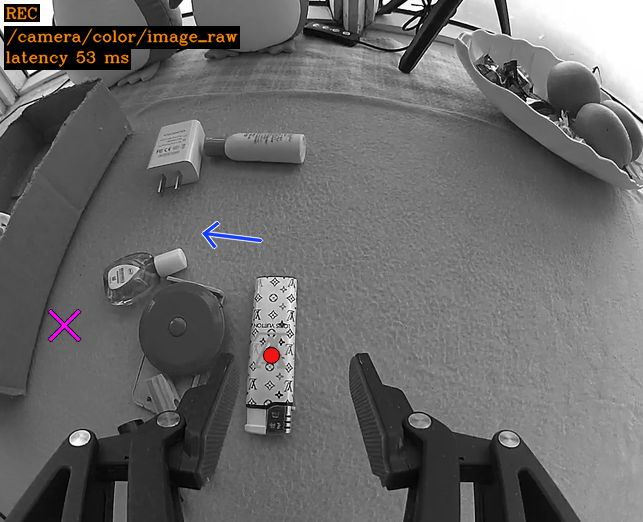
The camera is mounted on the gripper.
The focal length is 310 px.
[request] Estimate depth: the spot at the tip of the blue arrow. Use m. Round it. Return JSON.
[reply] {"result_m": 0.18}
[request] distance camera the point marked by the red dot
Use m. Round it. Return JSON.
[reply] {"result_m": 0.14}
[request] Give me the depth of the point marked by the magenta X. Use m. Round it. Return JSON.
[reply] {"result_m": 0.16}
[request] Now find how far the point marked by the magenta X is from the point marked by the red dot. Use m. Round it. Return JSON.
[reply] {"result_m": 0.15}
